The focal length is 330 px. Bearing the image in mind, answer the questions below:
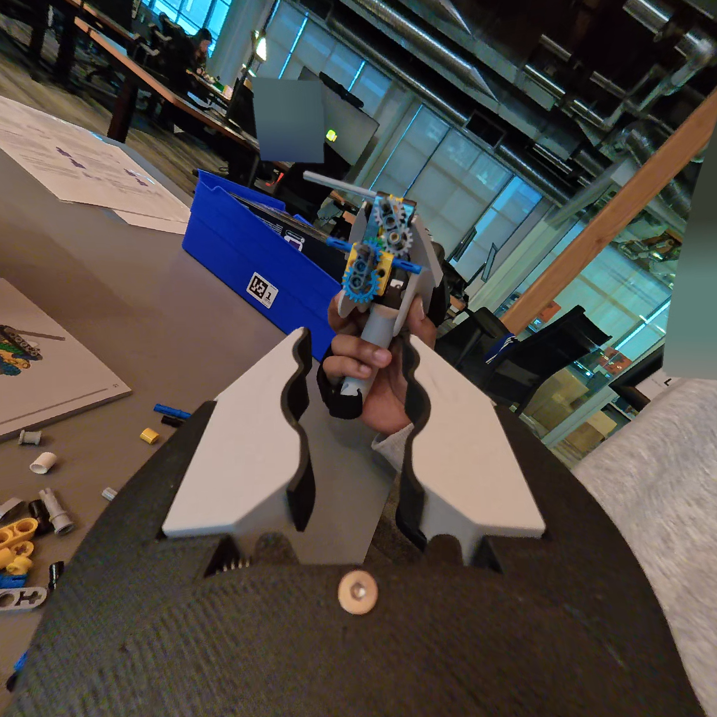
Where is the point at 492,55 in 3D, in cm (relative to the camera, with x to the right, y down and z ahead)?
(149.5, -336.2, 373.0)

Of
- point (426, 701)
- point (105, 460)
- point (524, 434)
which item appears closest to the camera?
point (426, 701)

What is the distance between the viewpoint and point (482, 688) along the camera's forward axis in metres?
0.040

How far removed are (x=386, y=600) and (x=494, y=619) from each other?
16 mm

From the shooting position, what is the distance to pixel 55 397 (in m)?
0.199

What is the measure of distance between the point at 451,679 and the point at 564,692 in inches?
0.54

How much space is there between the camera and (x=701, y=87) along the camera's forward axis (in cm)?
259.0

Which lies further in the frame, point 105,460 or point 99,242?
point 99,242

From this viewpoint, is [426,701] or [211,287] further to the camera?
[211,287]

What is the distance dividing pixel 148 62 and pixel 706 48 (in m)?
3.113

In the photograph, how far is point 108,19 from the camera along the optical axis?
10.537 ft

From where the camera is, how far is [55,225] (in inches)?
13.14

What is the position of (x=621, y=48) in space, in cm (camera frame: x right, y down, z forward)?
(230.8, -271.1, 292.4)

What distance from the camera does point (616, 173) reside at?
3.316 m

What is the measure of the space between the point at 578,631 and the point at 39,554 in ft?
0.667

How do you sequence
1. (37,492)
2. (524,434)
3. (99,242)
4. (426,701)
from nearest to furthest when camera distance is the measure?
(426,701), (524,434), (37,492), (99,242)

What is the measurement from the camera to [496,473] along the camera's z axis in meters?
0.072

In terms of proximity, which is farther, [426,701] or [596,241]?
[596,241]

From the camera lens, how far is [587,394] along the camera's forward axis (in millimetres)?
4215

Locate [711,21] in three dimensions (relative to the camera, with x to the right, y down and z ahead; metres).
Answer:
(2.038, -1.938, 1.918)

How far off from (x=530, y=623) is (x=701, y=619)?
18.1 cm

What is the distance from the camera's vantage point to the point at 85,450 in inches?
7.49
